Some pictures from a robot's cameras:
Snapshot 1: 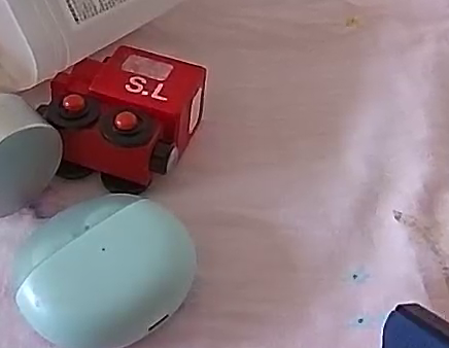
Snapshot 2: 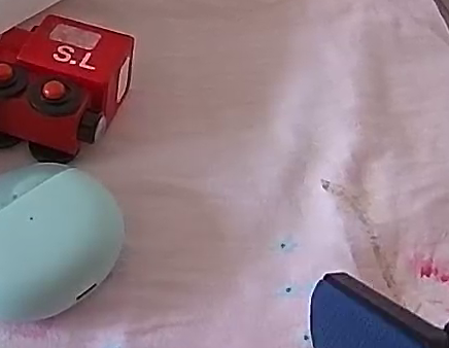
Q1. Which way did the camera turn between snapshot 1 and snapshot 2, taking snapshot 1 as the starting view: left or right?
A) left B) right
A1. B)

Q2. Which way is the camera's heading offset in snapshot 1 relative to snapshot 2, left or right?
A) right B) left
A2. B)

